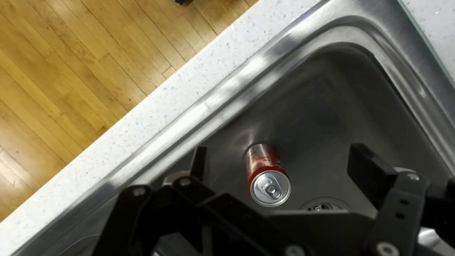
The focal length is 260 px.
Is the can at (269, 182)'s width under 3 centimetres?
No.

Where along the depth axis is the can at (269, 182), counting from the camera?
13.6 inches.

